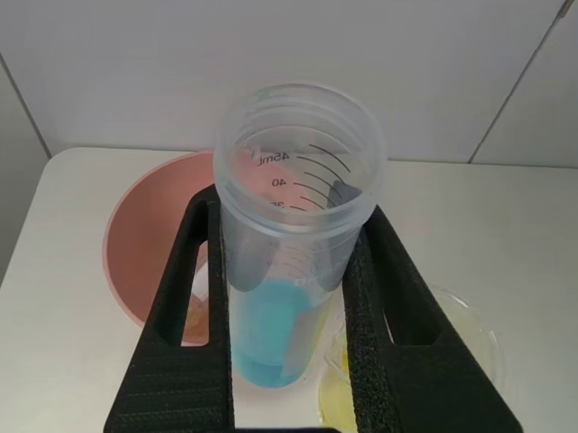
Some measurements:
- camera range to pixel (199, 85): 377 millimeters
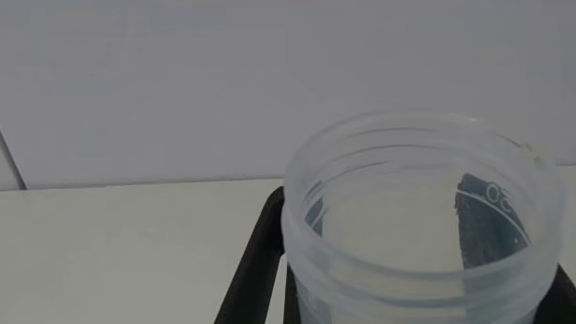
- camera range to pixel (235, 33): 322 millimeters
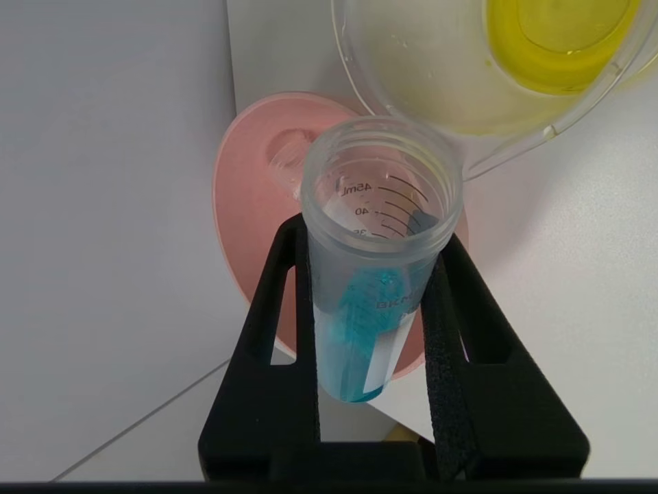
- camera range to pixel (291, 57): 276 millimeters
